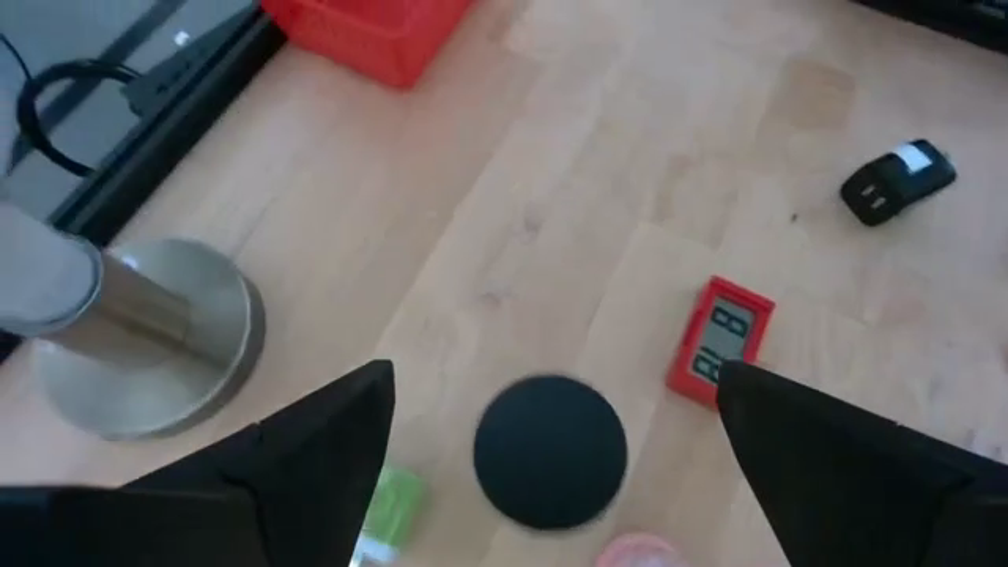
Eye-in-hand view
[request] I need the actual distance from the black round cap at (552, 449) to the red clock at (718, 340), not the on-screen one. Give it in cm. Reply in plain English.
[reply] The distance of the black round cap at (552, 449) from the red clock at (718, 340) is about 13.7 cm.
